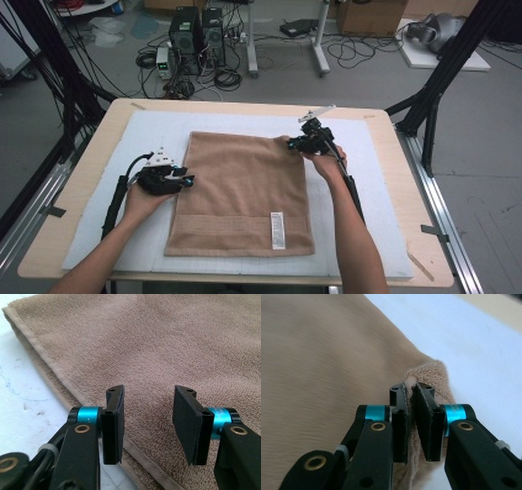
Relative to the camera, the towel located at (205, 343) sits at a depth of 16 cm.
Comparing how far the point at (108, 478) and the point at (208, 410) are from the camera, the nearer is the point at (208, 410).
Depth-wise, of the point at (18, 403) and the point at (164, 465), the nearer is the point at (164, 465).
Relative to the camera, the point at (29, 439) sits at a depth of 12 cm.
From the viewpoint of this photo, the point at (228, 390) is 12 cm away.
